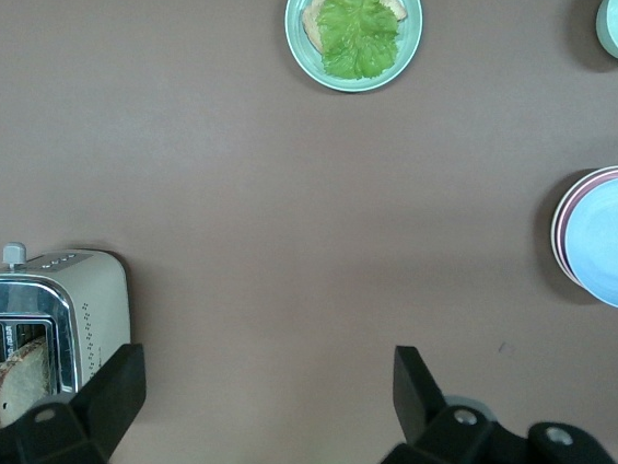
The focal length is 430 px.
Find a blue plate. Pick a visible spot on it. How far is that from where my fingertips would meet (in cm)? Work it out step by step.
Where the fingertips would meet: at (268, 371), depth: about 16.4 cm
Blue plate: at (613, 242), depth: about 65.9 cm
Forward = object depth - fingertip depth = 65.9 - 16.4 = 49.5 cm
Right of the fingertips: about 50.9 cm
Down from the fingertips: about -1.4 cm
Distance = sqrt(forward^2 + right^2 + down^2) = sqrt(49.5^2 + 50.9^2 + (-1.4)^2) = 71.0 cm
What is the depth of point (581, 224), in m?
0.653
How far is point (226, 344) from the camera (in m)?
0.687
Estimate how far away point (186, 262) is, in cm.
67.2
